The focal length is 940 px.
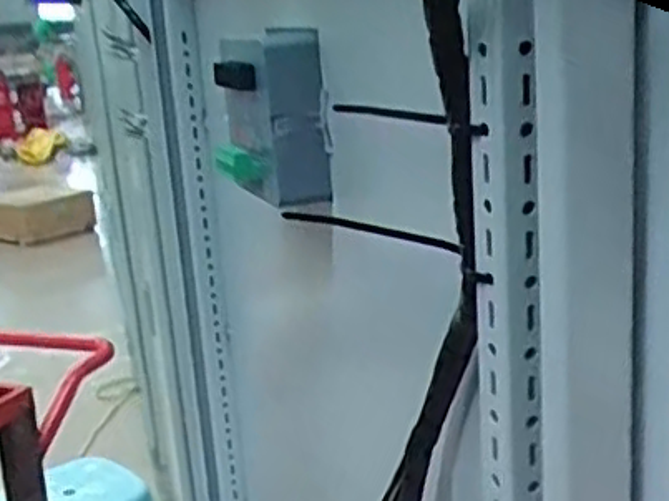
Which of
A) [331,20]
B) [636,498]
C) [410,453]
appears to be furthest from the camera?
[331,20]

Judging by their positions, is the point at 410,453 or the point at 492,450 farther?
the point at 410,453

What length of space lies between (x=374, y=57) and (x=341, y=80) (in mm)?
23

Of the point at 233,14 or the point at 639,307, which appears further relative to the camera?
the point at 233,14

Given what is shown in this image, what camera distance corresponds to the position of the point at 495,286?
31.4 cm

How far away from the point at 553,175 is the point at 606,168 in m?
0.02

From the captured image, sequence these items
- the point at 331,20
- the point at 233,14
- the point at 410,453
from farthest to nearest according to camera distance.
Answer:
the point at 233,14 → the point at 331,20 → the point at 410,453

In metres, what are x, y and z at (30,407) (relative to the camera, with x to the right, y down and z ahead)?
(-0.368, 0.190, 1.143)

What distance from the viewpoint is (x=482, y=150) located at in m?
0.31

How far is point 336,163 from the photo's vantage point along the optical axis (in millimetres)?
508

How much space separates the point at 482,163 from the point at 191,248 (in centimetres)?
50.4

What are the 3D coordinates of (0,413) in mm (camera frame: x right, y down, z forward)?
(-383, 188, 1082)

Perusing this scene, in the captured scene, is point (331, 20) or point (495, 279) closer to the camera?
point (495, 279)

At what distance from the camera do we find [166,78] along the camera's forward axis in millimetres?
777

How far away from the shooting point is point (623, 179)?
267 mm

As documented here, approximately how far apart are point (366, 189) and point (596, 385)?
0.25m

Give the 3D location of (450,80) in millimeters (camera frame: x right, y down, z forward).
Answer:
(38, -56, 308)

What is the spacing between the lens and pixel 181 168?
0.78 metres

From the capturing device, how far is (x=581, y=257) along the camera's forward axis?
0.873 feet

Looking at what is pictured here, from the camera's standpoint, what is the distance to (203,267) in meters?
0.78

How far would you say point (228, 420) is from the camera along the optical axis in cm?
81.0

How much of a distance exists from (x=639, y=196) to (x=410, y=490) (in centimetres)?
20.2

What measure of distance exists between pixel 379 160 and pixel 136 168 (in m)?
1.70
